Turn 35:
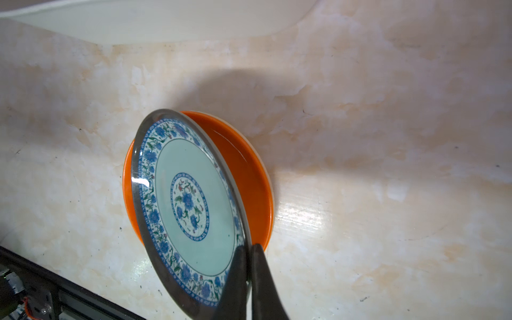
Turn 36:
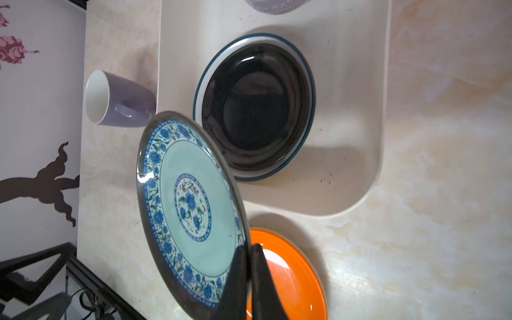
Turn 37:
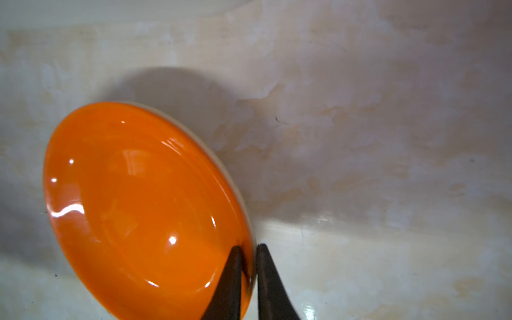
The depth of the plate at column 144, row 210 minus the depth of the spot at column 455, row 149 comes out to 2.6 cm.
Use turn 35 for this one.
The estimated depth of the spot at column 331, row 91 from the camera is 13.6 cm.
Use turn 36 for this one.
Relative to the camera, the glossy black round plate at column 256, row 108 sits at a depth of 24.1 cm.
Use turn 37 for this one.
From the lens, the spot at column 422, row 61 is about 8.9 cm away.
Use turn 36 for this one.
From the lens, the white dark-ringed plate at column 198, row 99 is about 27.8 cm away.
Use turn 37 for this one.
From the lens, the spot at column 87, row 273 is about 13.3 cm away.
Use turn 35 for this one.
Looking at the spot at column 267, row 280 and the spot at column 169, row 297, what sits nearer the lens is the spot at column 267, row 280.
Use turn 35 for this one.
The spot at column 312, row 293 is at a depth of 16.7 cm.
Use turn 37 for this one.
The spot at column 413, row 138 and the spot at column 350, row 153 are 3.2 cm apart.
